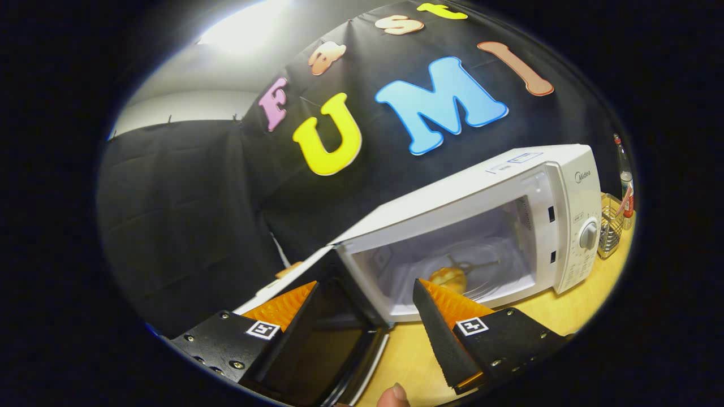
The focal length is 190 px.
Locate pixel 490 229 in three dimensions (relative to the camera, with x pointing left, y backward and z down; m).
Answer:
(-0.303, -0.384, 0.052)

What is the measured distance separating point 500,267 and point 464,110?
0.464m

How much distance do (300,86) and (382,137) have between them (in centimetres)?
57.4

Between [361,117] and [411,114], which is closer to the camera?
[411,114]

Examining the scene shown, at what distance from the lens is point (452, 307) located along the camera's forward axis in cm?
9.2

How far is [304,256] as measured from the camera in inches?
34.20

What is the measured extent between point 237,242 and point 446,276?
93.2cm

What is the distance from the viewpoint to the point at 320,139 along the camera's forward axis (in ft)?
2.153

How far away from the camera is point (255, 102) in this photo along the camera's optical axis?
2.793ft

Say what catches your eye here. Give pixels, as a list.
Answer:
- wooden counter [565, 314]

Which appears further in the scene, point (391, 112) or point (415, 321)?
point (391, 112)

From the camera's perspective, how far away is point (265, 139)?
82.7cm

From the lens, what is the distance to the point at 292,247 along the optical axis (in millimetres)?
884

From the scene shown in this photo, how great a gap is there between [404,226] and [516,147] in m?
0.450

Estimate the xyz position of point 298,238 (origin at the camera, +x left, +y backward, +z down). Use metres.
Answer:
(0.334, -0.845, 0.156)

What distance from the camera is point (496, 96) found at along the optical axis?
0.322 m

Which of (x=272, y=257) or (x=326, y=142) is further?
(x=272, y=257)

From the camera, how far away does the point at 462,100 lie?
38.2 centimetres
